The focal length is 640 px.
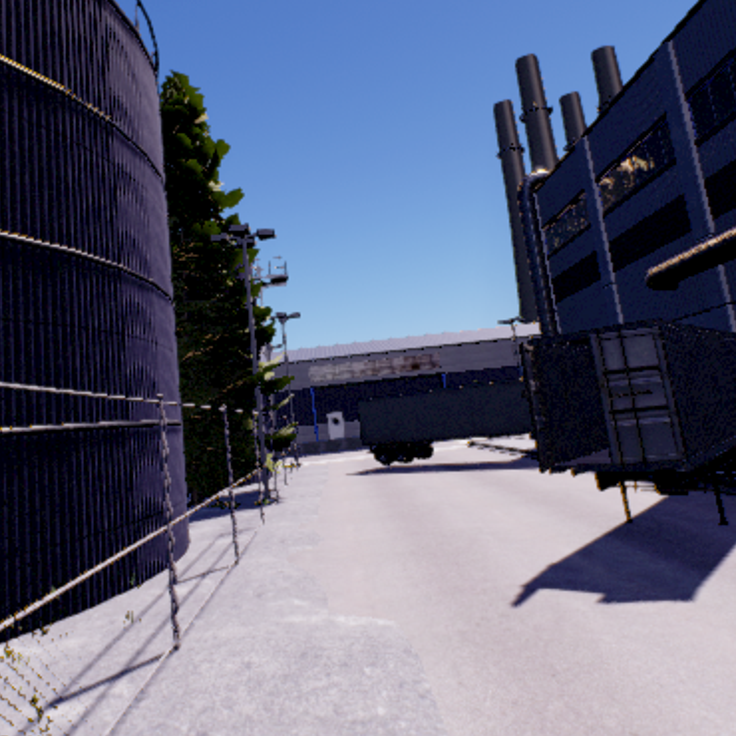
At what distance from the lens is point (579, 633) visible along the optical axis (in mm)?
7935

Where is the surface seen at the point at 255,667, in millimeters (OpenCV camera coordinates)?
(-1286, 3283, 7308)

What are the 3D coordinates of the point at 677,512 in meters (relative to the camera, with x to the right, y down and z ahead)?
(6.57, 3.01, 14.79)

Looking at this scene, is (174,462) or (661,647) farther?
(174,462)

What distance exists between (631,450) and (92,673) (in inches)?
330

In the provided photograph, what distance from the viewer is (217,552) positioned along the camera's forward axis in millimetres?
14445

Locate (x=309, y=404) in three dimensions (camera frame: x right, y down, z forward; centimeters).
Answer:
(-584, 327, 6089)

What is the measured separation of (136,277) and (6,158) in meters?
3.65

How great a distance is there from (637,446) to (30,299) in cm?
1008

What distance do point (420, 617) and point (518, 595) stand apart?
1552mm

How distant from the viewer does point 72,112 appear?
1118 centimetres

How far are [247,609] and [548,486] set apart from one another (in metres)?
13.6

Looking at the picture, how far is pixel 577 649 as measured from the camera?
746 cm

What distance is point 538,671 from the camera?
6.96 m

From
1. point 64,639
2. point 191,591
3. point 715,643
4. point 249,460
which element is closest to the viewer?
point 715,643

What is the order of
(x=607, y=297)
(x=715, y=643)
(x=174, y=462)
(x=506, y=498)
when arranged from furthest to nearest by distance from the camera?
(x=607, y=297)
(x=506, y=498)
(x=174, y=462)
(x=715, y=643)

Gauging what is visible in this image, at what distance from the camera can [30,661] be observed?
26.6 ft

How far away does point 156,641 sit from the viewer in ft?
27.8

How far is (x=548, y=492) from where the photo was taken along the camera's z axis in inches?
776

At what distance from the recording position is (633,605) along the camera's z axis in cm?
877

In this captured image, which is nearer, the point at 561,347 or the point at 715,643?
the point at 715,643

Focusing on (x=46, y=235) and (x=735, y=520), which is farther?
(x=735, y=520)

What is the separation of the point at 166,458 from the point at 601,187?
28624 mm
